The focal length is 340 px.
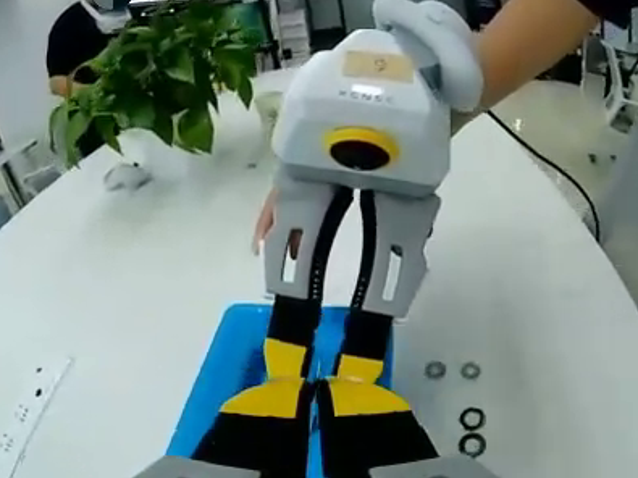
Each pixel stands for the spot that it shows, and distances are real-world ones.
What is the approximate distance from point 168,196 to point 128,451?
44.2cm

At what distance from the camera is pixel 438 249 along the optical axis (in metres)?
0.347

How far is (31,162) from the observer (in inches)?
76.52

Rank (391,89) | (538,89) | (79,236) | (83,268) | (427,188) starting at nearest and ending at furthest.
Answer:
(391,89)
(427,188)
(83,268)
(79,236)
(538,89)

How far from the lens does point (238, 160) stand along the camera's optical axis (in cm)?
62.5

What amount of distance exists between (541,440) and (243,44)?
2.004 feet

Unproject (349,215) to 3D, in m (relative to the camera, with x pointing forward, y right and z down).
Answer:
(0.421, 0.038, -0.029)

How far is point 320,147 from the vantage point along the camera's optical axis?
5.23 inches

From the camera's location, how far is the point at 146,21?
452 mm

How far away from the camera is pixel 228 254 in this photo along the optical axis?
1.286 feet

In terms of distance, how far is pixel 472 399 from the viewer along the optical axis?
8.25 inches

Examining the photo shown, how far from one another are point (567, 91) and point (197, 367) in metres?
5.388

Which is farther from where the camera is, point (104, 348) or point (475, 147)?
point (475, 147)

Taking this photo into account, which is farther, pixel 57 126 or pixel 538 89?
pixel 538 89

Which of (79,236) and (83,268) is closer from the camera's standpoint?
(83,268)

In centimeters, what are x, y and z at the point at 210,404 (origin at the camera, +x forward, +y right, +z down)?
(20.1, -7.2, 11.2)

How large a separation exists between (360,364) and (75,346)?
32.2 centimetres

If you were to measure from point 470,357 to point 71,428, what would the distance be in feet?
1.141

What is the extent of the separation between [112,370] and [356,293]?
0.843ft

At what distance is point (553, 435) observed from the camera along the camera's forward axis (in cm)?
16.7

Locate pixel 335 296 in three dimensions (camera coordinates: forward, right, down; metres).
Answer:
(0.318, 0.015, 0.054)

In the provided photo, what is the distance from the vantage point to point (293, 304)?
162mm

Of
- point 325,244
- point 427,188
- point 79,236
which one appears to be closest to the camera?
point 427,188
